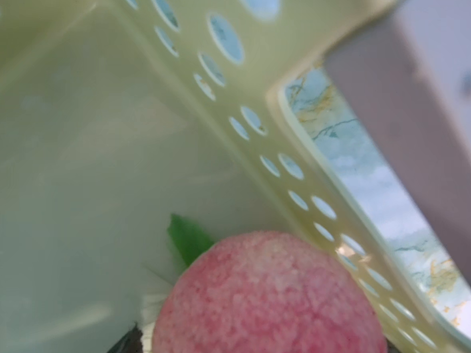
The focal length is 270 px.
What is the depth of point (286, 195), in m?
0.10
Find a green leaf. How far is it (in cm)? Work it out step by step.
Pixel: (192, 242)
Endpoints: (174, 245), (198, 224)
Size in the image = √((198 - 174)² + (245 - 224)²) = 32 px
True size ≈ 1.1 cm
Distance = focal length · true size / size in the image = 270 · 1.1 / 32 = 9.3 cm
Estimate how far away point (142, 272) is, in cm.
10.0
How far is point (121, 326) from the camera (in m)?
0.10
